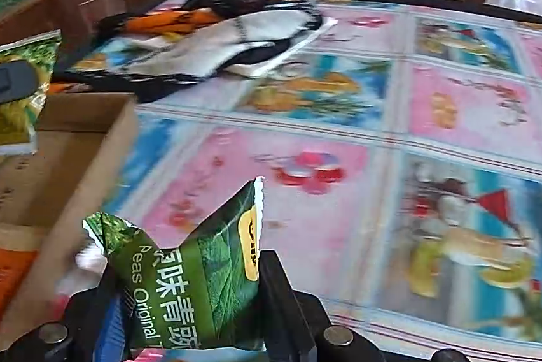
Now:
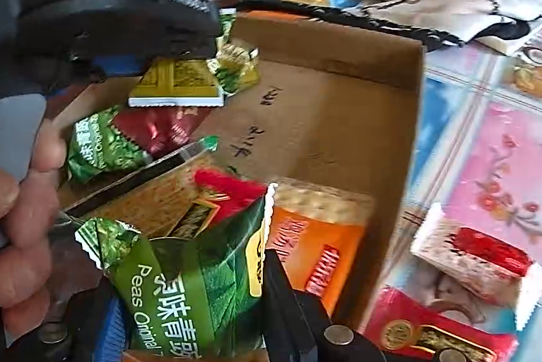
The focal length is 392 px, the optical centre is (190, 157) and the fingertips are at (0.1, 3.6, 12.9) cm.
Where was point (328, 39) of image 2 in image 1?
[64, 106]
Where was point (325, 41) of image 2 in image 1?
[62, 108]
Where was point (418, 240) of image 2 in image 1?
[85, 259]
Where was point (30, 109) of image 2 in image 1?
out of view
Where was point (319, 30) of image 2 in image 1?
[58, 99]
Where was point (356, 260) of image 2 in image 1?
[17, 283]
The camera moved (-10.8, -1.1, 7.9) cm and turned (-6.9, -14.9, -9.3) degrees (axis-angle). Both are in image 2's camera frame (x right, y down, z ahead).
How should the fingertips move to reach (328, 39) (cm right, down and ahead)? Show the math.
Match in image 1: (64, 106)
Lens distortion: too large to triangulate
Depth ≈ 25.5 cm
Right of the camera ≈ 9.8 cm
Down from the camera ≈ -8.3 cm
Offset = (right, down, depth) - fingertips = (9.8, -8.3, 25.5) - (0.1, 3.6, 12.9) = (9.7, -11.9, 12.6) cm
Between the fingers? no
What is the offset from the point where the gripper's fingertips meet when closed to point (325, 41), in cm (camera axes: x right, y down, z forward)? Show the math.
Match in image 1: (62, 108)
Lens distortion: too large to triangulate
Depth ≈ 25.7 cm
Right of the camera ≈ 9.6 cm
Down from the camera ≈ -8.2 cm
Offset = (right, down, depth) - fingertips = (9.6, -8.2, 25.7) - (0.1, 3.6, 12.9) = (9.5, -11.8, 12.8) cm
Between the fingers? no
